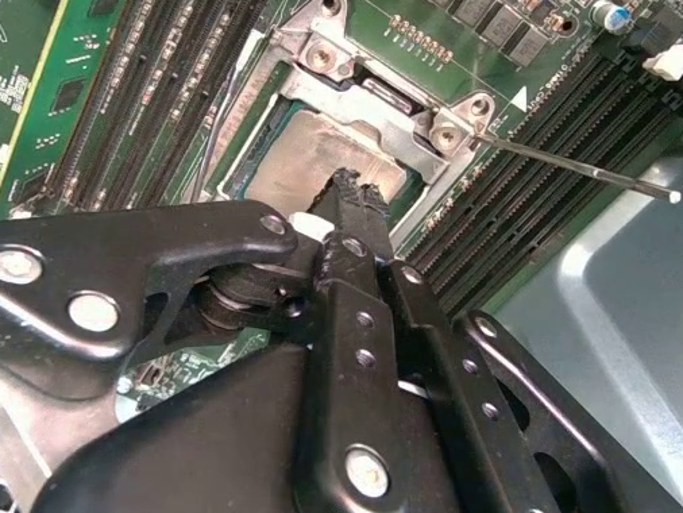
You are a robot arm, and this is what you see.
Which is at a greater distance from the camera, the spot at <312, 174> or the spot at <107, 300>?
Looks like the spot at <312, 174>.
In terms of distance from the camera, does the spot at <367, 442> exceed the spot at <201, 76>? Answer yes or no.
No
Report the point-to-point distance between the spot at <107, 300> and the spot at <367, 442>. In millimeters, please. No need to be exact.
Approximately 39mm.
